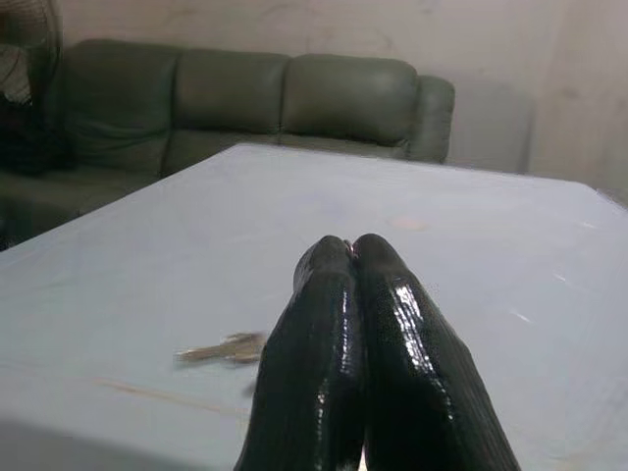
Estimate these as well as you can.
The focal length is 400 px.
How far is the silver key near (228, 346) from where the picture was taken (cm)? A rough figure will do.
about 28 cm

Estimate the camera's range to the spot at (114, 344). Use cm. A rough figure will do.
about 27 cm

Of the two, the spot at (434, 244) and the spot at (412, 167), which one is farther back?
the spot at (412, 167)

